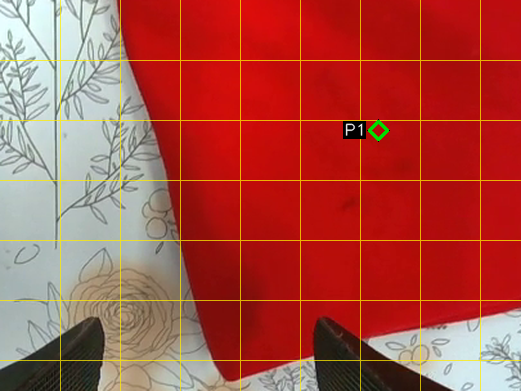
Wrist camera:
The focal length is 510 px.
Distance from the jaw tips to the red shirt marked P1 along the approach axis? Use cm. Roughly 8 cm.
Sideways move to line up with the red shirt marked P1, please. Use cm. Right: 6 cm.
